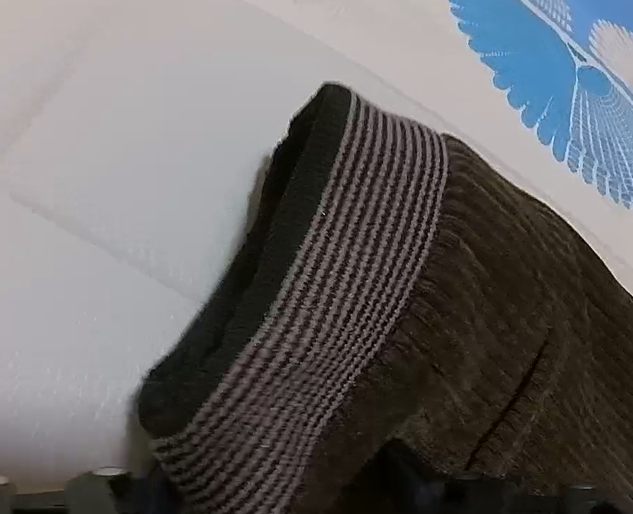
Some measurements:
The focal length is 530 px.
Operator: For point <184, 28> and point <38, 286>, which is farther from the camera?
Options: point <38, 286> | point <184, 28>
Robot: point <184, 28>
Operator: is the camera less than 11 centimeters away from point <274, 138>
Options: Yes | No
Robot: No
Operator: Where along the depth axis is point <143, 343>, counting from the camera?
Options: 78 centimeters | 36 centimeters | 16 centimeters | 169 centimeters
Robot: 16 centimeters
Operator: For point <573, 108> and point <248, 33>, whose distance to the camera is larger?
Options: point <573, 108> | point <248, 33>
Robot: point <573, 108>
